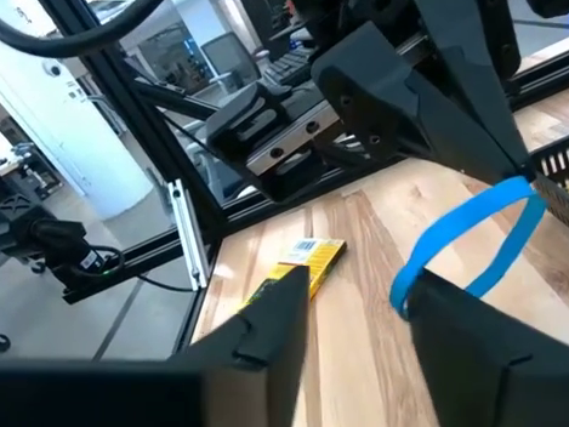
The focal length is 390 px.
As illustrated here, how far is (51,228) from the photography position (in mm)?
619

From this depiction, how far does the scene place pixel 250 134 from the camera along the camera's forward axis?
6.96 inches

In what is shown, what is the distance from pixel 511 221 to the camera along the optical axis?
32.8cm

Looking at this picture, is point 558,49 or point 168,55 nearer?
point 558,49

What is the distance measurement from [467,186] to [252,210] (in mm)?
296

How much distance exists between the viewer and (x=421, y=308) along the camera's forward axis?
89 millimetres

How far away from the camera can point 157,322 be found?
2244 mm

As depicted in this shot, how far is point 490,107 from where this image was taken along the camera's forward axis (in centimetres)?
11.5

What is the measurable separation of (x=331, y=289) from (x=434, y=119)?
26.9 centimetres

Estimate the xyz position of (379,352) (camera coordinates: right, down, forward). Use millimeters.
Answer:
(70, 103, 286)

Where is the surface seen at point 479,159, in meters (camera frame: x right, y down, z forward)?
(0.059, -0.016, 0.113)

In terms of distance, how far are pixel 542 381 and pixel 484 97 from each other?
3.73 inches

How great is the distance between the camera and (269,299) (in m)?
0.083

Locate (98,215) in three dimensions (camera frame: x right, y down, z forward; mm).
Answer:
(-1835, 19, 4092)

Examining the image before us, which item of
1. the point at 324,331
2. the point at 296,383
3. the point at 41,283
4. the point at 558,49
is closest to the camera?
the point at 296,383

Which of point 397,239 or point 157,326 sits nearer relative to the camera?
point 397,239

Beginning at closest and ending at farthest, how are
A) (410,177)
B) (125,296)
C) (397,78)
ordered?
(397,78)
(410,177)
(125,296)

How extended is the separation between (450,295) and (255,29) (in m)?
4.622

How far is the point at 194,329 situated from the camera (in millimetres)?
431

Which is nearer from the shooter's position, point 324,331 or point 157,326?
point 324,331

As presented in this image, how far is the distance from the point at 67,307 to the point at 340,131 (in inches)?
132.11

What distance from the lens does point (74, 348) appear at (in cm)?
245.2

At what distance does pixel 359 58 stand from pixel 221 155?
73 mm
